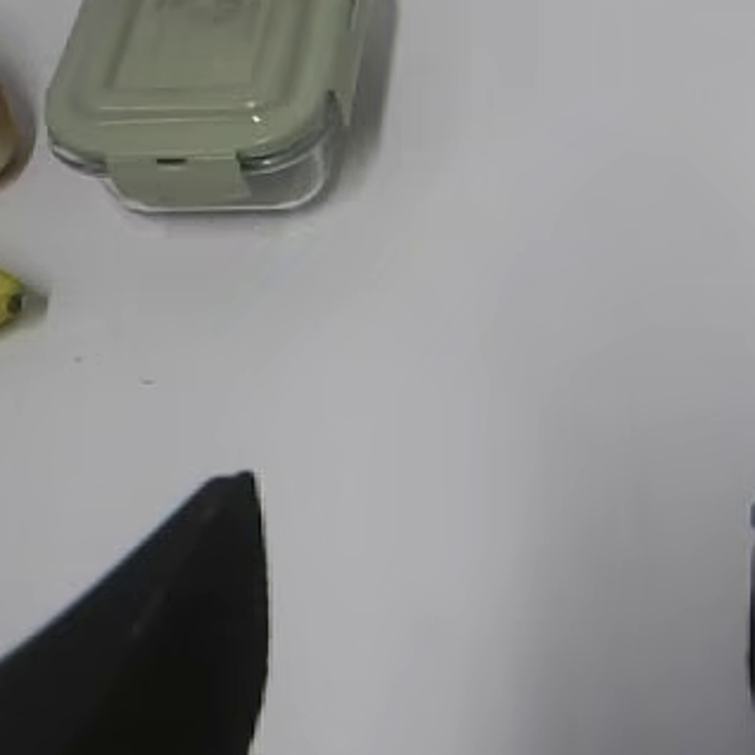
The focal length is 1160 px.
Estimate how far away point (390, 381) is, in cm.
39.8
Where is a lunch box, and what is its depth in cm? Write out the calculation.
Position in the image: (214, 41)
Edges: (65, 51), (364, 51)
Span in the image = 364 - 65 = 299 px
True span ≈ 10.7 cm
Distance from the camera = focal length × true span / span in the image = 1160 × 10.7 / 299 = 41.5 cm
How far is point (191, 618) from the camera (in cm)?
9.4
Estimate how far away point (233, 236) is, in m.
0.44
